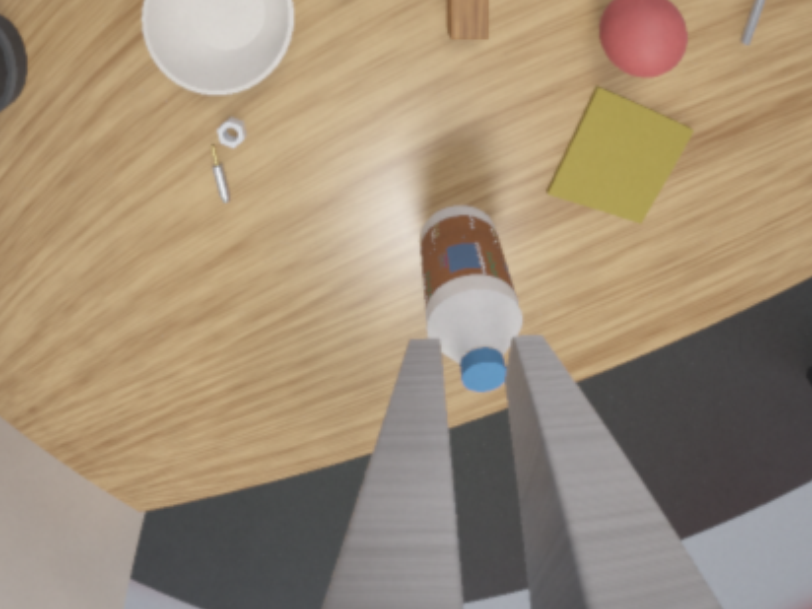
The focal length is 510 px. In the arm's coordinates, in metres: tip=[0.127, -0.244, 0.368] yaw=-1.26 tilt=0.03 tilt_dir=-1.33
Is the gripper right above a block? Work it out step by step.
Block: at (468, 2)
Where the gripper would land: (411, 27)
Offset right in the picture ≈ 0.035 m
Offset up in the picture ≈ 0.022 m
Picture right, in the arm's axes = (cos(yaw), sin(yaw)) = (cos(-1.26), sin(-1.26)) = (0.306, -0.952)
Picture up, in the arm's axes = (-sin(yaw), cos(yaw)) = (0.952, 0.306)
Move = offset right * picture right + offset up * picture up = 0.035 * (0.306, -0.952) + 0.022 * (0.952, 0.306) = (0.032, -0.027) m
Goal = tip + move = (0.127, -0.244) + (0.032, -0.027) = (0.159, -0.271) m
Distance to move = sqrt(0.032^2 + (-0.027)^2) = 0.042 m
Lined up (within 0.02 m)? 0.042 >= 0.02, so no
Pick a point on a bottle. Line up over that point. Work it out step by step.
Bottle: at (470, 294)
Where the gripper would land: (411, 27)
Offset right in the picture ≈ 0.033 m
Offset up in the picture ≈ -0.152 m
Picture right, in the arm's axes = (cos(yaw), sin(yaw)) = (cos(-1.26), sin(-1.26)) = (0.306, -0.952)
Picture up, in the arm's axes = (-sin(yaw), cos(yaw)) = (0.952, 0.306)
Move = offset right * picture right + offset up * picture up = 0.033 * (0.306, -0.952) + (-0.152) * (0.952, 0.306) = (-0.135, -0.078) m
Goal = tip + move = (0.127, -0.244) + (-0.135, -0.078) = (-0.008, -0.322) m
Distance to move = sqrt((-0.135)^2 + (-0.078)^2) = 0.156 m
Lined up already (within 0.02 m)? 0.156 >= 0.02, so no
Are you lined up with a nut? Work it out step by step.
Nut: at (229, 138)
Where the gripper would land: (411, 27)
Offset right in the picture ≈ -0.143 m
Offset up in the picture ≈ -0.076 m
Picture right, in the arm's axes = (cos(yaw), sin(yaw)) = (cos(-1.26), sin(-1.26)) = (0.306, -0.952)
Picture up, in the arm's axes = (-sin(yaw), cos(yaw)) = (0.952, 0.306)
Move = offset right * picture right + offset up * picture up = -0.143 * (0.306, -0.952) + (-0.076) * (0.952, 0.306) = (-0.116, 0.113) m
Goal = tip + move = (0.127, -0.244) + (-0.116, 0.113) = (0.011, -0.131) m
Distance to move = sqrt((-0.116)^2 + 0.113^2) = 0.162 m
Lined up (within 0.02 m)? 0.162 >= 0.02, so no
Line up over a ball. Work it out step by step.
Ball: at (643, 34)
Where the gripper would land: (411, 27)
Offset right in the picture ≈ 0.145 m
Offset up in the picture ≈ 0.014 m
Picture right, in the arm's axes = (cos(yaw), sin(yaw)) = (cos(-1.26), sin(-1.26)) = (0.306, -0.952)
Picture up, in the arm's axes = (-sin(yaw), cos(yaw)) = (0.952, 0.306)
Move = offset right * picture right + offset up * picture up = 0.145 * (0.306, -0.952) + 0.014 * (0.952, 0.306) = (0.058, -0.134) m
Goal = tip + move = (0.127, -0.244) + (0.058, -0.134) = (0.185, -0.378) m
Distance to move = sqrt(0.058^2 + (-0.134)^2) = 0.146 m
Lined up already (within 0.02 m)? 0.146 >= 0.02, so no
